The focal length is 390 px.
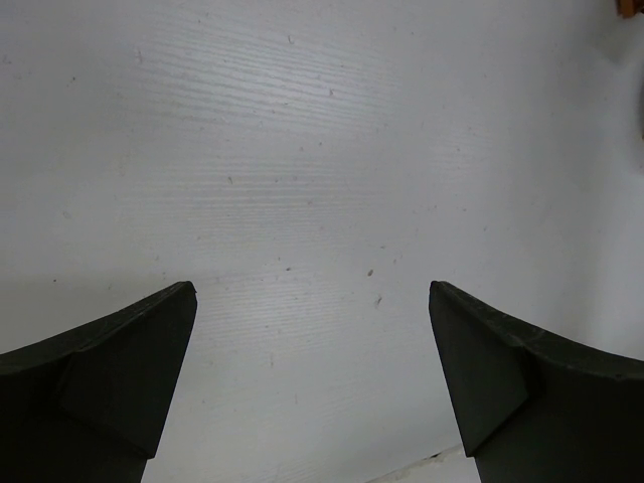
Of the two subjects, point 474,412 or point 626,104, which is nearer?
point 474,412

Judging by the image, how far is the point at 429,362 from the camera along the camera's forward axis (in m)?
0.367

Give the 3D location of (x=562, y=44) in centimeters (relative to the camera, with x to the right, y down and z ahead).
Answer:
(21.8, -18.6, 35.7)

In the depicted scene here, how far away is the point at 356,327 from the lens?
12.48 inches

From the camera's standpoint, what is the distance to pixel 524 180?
37.3cm

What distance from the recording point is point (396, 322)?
33.6 centimetres

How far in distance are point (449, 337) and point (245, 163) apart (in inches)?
6.70

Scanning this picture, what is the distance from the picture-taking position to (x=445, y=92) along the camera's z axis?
1.005ft

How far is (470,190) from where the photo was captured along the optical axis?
34.2cm

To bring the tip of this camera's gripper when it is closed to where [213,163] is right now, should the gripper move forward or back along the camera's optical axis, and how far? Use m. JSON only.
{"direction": "forward", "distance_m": 0.088}

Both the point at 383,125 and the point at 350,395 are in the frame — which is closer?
the point at 383,125

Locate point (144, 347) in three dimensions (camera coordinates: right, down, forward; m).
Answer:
(-0.051, 0.029, 0.112)

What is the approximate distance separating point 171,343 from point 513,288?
0.368 m

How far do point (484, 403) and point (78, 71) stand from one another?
9.03 inches

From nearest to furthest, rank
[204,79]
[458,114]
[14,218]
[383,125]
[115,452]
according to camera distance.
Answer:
[115,452]
[14,218]
[204,79]
[383,125]
[458,114]

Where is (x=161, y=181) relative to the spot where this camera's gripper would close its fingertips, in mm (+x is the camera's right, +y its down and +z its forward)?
(-88, -54, 76)

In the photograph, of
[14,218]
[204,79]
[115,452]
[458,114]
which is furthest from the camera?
[458,114]

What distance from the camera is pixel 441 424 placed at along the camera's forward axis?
39.8 centimetres

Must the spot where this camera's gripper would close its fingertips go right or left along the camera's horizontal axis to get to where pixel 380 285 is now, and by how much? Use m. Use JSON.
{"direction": "right", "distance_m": 0.051}

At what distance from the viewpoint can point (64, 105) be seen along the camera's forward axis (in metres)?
0.196

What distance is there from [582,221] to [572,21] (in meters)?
0.204

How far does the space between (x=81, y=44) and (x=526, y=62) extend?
1.109 feet

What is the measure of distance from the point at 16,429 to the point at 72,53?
193mm

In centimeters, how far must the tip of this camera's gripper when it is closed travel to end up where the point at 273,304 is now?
13.3

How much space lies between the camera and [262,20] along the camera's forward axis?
23.2cm

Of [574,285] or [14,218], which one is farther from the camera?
[574,285]

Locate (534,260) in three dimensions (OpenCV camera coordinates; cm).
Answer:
(22.0, 1.3, 41.0)
